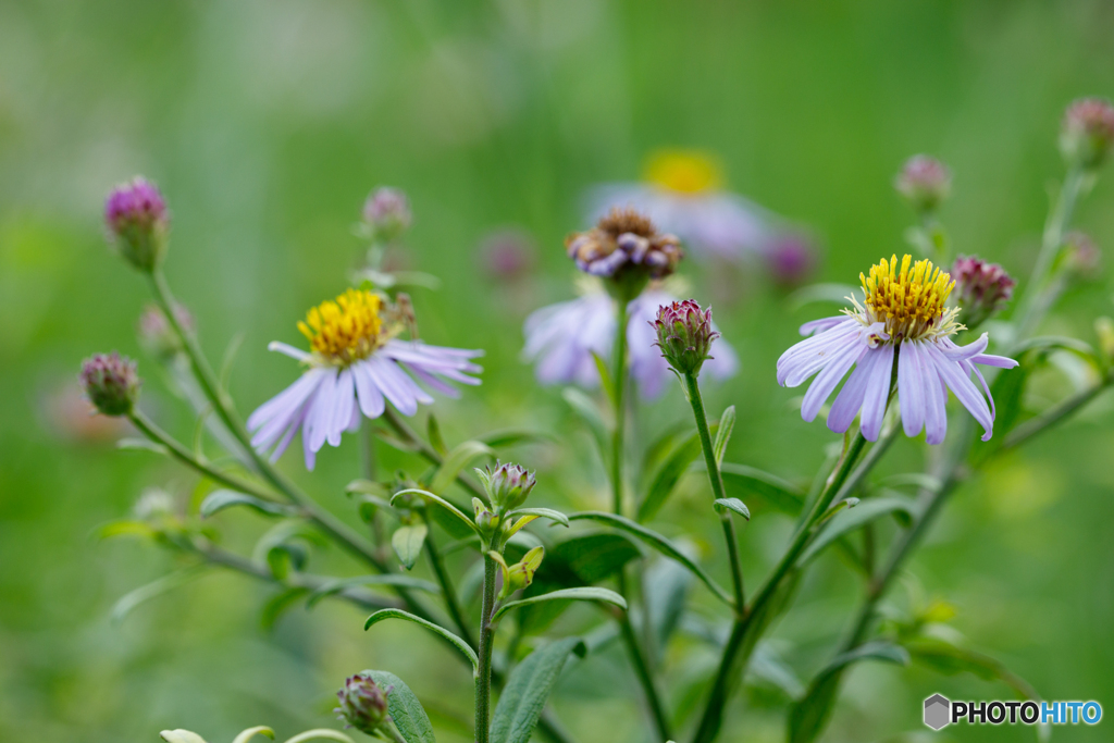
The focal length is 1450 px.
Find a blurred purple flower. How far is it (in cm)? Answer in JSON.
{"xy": [596, 335], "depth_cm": 25.2}
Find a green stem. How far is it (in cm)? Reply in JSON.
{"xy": [716, 490], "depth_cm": 19.1}
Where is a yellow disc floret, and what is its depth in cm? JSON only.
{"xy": [910, 298], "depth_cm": 19.9}
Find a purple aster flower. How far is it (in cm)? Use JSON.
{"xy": [882, 339], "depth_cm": 19.6}
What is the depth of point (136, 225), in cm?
23.9
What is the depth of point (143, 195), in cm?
24.3
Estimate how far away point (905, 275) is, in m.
0.201
